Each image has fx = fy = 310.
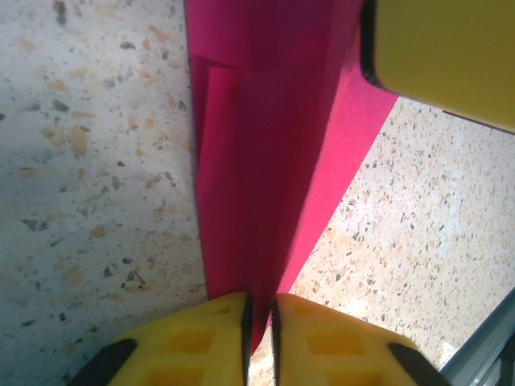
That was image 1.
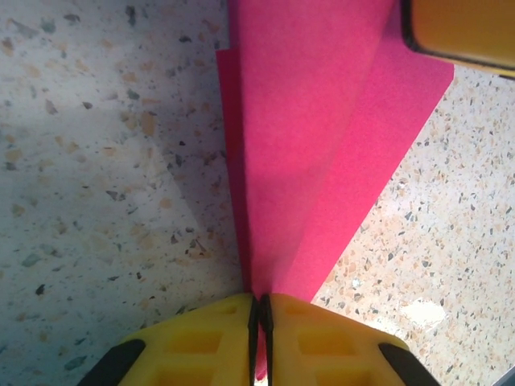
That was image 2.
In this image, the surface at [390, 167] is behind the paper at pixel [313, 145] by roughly 20 mm.
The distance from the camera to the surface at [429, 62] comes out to 116 mm.
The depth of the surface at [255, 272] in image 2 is 91 mm.
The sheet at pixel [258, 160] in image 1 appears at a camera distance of 83 mm.
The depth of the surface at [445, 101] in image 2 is 128 mm.
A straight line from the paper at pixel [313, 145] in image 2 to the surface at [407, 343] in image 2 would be 100 mm long.
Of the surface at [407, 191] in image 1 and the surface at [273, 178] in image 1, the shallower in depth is the surface at [273, 178] in image 1.
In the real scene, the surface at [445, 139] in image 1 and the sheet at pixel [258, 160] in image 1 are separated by 130 mm, point to point.
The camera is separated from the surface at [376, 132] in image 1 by 125 mm.
